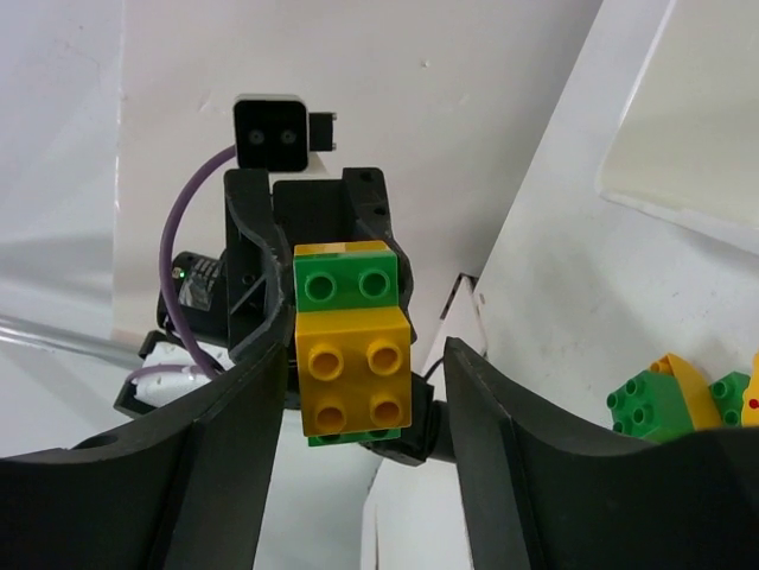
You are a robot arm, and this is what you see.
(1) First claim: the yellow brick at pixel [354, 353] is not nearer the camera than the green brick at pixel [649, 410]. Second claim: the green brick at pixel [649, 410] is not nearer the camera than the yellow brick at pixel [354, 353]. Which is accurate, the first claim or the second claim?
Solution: the second claim
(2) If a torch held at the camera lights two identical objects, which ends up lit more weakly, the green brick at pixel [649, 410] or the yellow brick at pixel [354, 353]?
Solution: the green brick
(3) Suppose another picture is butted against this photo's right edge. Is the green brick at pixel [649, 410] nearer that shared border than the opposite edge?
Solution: yes
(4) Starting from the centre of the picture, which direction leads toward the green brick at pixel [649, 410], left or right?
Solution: right
